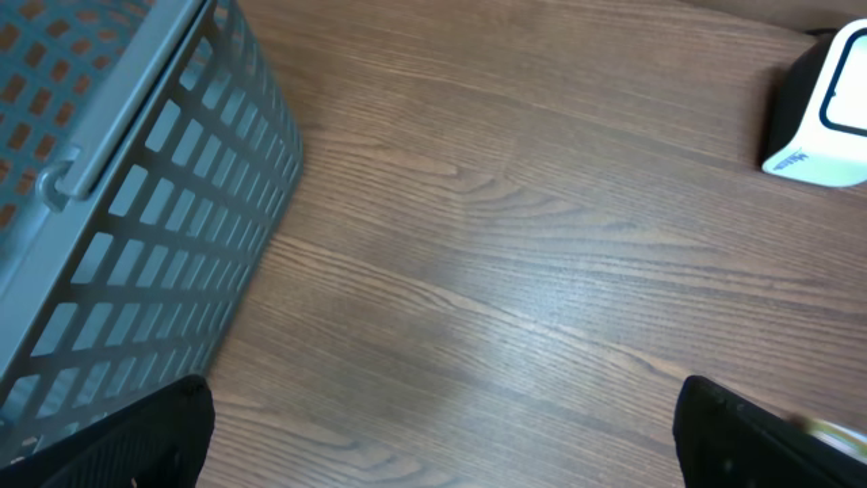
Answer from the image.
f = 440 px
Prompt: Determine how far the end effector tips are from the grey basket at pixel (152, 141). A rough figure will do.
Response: About 205mm straight-line.

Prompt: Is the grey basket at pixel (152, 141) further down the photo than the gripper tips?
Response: No.

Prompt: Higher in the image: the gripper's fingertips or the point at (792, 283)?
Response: In the image, the point at (792, 283) appears higher than the gripper's fingertips.

